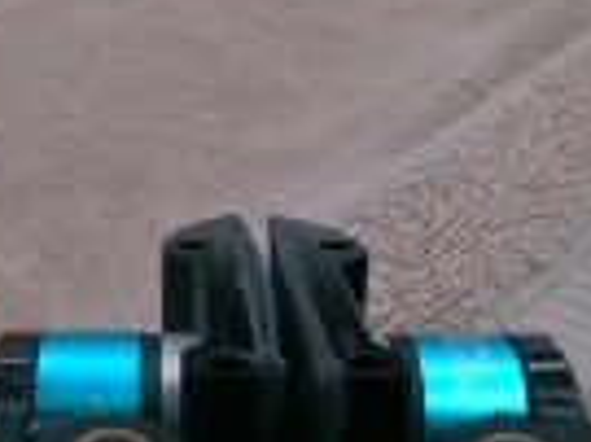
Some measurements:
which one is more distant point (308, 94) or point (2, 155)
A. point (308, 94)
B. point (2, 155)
A. point (308, 94)
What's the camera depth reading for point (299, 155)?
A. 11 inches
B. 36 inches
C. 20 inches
A. 11 inches
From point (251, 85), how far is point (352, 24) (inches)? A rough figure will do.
2 inches
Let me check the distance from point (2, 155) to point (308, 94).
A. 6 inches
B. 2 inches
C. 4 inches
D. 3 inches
C. 4 inches
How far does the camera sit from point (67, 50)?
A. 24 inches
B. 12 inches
B. 12 inches
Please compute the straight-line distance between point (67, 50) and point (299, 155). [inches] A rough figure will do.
3 inches
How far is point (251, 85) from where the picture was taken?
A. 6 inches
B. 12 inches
B. 12 inches
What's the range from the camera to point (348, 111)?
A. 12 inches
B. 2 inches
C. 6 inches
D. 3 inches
A. 12 inches
